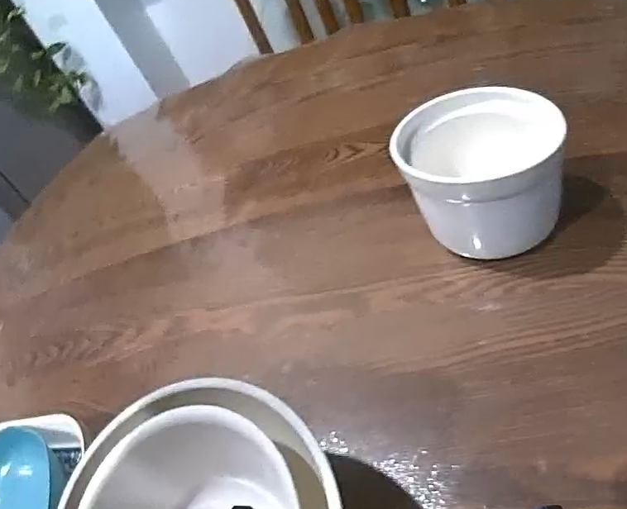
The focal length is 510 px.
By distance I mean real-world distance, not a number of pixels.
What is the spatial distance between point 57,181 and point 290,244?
1.660ft

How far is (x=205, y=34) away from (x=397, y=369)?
146.4cm

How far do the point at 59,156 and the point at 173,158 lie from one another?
108.3cm

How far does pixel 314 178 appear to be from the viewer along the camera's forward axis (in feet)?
1.226

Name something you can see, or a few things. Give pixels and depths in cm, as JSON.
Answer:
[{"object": "small white straight-sided ceramic bowl", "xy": [478, 180], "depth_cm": 20.8}]

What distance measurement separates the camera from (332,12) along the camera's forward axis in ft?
3.754

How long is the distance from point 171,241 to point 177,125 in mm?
238

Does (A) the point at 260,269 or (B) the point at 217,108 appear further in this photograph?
(B) the point at 217,108

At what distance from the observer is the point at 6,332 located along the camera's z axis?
45.0 centimetres

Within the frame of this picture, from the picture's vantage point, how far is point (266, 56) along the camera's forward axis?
623 millimetres

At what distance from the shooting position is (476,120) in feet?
0.868

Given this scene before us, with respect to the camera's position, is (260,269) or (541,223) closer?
(541,223)

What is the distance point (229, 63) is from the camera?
1511mm

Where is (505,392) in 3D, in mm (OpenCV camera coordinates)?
(83, 58, 203)

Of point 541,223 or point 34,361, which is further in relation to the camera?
point 34,361

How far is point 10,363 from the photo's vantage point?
406mm

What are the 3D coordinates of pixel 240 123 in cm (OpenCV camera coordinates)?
(-7.5, -13.3, 50.0)

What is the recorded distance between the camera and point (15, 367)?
39.8 centimetres
